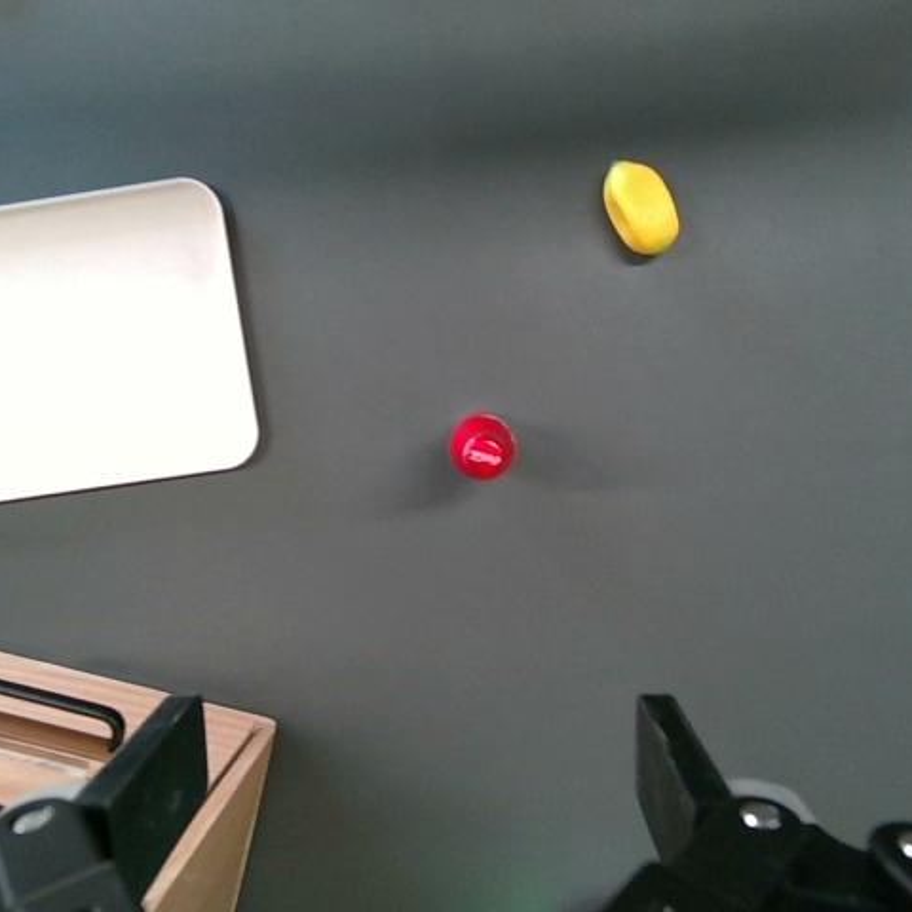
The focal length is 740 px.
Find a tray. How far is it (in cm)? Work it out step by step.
Position in the image: (46, 346)
Opposite edges: (18, 205), (63, 490)
Size in the image = sqrt((63 - 18)^2 + (490 - 205)^2) = 289 px
Real size ≈ 26.5 cm
Distance = focal length * real size / size in the image = 740 * 26.5 / 289 = 67.9 cm
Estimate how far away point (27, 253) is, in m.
0.667
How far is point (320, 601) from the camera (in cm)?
69.3
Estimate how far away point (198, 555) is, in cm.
69.0
